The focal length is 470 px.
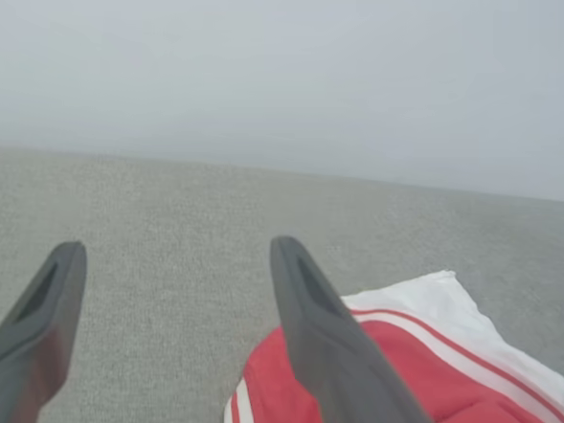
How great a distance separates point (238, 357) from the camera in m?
0.266

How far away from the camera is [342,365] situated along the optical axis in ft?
0.242

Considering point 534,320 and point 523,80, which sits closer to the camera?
point 534,320

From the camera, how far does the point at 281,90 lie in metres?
0.605

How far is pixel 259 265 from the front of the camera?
13.23 inches

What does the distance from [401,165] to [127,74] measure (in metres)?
0.414

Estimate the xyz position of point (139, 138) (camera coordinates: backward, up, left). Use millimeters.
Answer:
(-591, 96, 186)

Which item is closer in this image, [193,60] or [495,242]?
[495,242]

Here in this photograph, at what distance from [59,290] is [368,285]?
0.954 ft

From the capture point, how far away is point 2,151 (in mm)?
395

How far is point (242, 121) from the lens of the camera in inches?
24.23

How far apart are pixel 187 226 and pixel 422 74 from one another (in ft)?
1.408

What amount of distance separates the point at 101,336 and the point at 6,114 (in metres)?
0.410

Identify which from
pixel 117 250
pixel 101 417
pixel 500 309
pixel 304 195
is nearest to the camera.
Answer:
pixel 101 417

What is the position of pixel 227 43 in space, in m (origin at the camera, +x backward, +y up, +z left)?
(-0.551, 0.198, 0.065)

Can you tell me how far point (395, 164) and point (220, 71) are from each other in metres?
0.303

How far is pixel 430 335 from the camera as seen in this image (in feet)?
0.892

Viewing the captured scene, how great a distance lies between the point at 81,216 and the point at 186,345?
0.451ft

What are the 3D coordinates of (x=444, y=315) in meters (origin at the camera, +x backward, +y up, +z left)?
(-0.339, -0.071, -0.109)

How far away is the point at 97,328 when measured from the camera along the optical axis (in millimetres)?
252

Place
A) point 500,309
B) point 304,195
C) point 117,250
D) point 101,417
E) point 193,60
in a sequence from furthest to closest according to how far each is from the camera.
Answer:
point 193,60
point 304,195
point 500,309
point 117,250
point 101,417

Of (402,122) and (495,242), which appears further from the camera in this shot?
(402,122)

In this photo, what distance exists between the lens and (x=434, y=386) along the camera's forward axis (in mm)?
251
